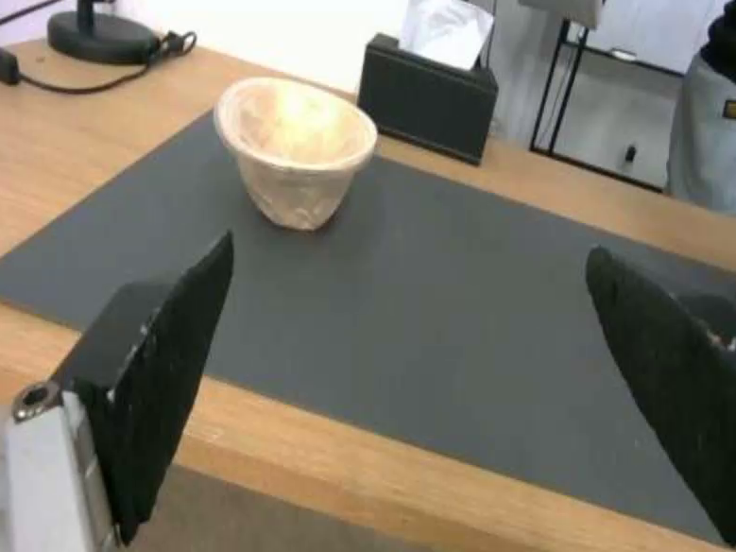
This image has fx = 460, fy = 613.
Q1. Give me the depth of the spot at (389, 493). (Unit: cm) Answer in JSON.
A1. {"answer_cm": 26.5}

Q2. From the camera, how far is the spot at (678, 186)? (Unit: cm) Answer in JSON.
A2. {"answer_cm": 115.1}

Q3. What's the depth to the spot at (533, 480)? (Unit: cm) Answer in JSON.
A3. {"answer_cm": 28.8}

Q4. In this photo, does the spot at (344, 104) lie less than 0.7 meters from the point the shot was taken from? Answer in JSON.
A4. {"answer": true}

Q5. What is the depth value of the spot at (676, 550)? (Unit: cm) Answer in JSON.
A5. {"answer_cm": 27.4}

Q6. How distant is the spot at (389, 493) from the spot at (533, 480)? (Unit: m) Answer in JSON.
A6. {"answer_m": 0.094}

